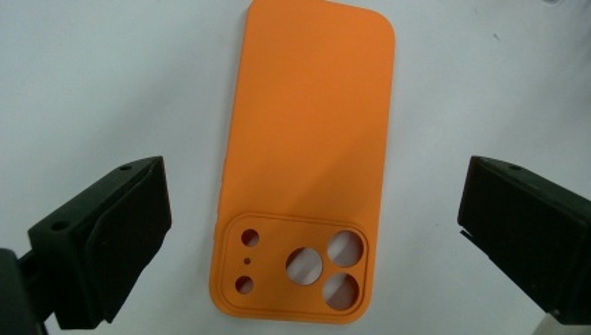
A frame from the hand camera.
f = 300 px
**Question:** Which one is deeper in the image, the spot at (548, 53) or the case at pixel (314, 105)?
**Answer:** the spot at (548, 53)

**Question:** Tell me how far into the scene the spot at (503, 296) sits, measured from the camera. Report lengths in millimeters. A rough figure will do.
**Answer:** around 163 millimeters

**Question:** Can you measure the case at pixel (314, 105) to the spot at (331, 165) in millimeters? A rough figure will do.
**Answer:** around 30 millimeters

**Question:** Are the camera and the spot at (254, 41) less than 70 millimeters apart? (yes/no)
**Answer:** no

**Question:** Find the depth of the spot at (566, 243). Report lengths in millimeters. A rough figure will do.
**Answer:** around 61 millimeters

